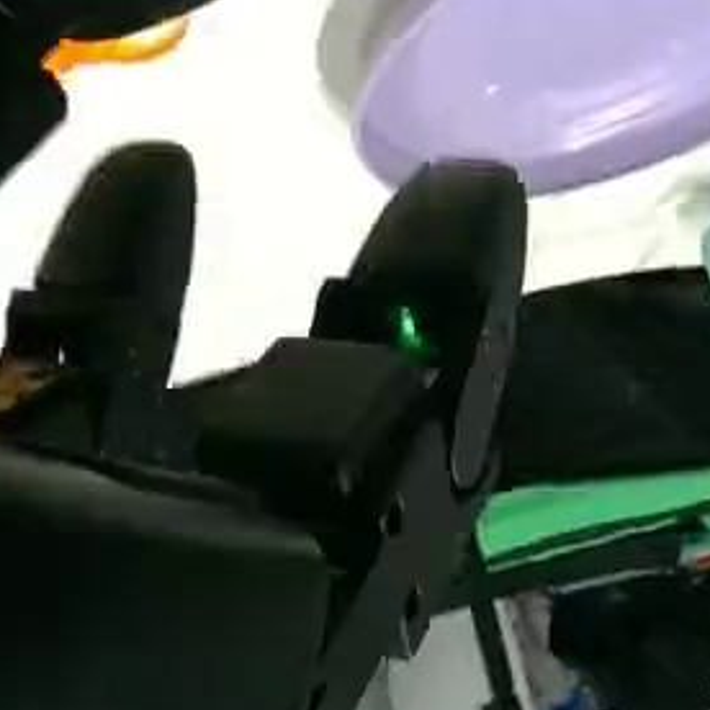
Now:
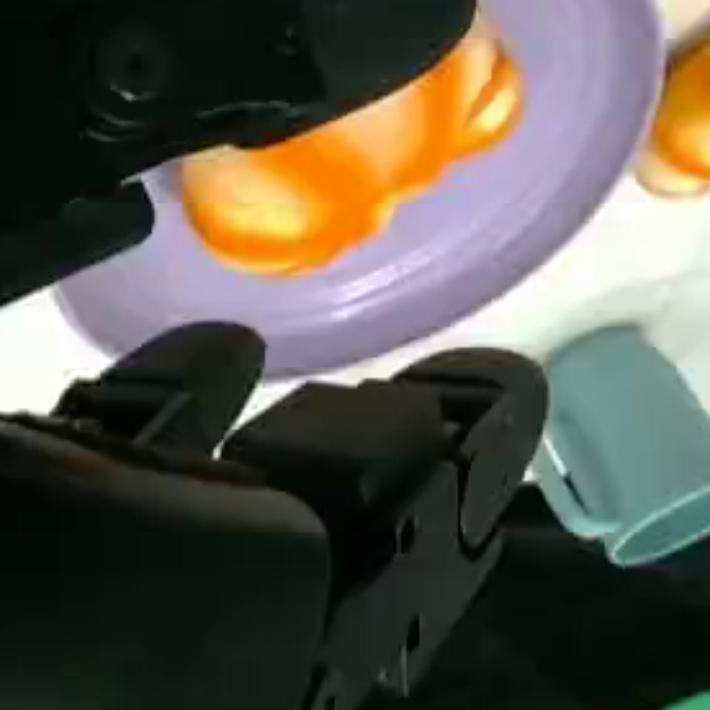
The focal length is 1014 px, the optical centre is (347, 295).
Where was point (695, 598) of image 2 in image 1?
out of view
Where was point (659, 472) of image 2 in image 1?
out of view
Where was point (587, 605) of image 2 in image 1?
out of view
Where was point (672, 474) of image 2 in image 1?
out of view
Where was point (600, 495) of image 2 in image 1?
out of view
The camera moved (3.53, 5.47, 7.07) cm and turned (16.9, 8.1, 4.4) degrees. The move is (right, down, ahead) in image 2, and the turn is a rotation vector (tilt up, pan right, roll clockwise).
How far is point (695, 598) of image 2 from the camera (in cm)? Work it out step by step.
In image 1: out of view, so can't triangulate
Depth by eye ≈ 94.1 cm
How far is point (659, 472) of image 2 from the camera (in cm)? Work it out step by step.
In image 1: out of view, so can't triangulate
Depth by eye ≈ 45.1 cm
